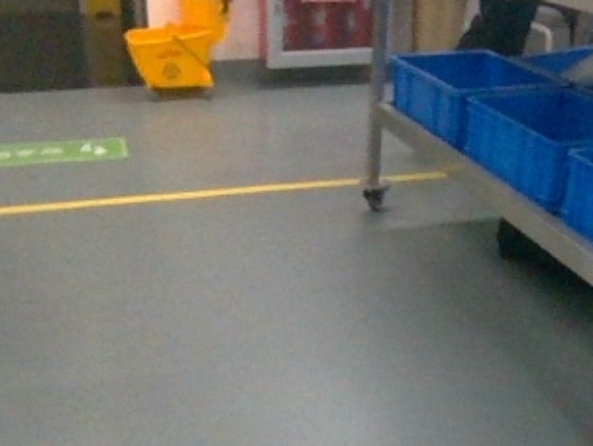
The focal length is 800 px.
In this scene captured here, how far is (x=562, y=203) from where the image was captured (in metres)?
1.824

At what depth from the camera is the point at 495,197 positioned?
198.5 centimetres

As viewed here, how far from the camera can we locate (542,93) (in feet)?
7.223

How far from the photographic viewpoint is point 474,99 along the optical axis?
213.3 centimetres

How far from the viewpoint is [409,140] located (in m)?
2.451

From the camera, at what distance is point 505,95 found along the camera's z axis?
2.188m
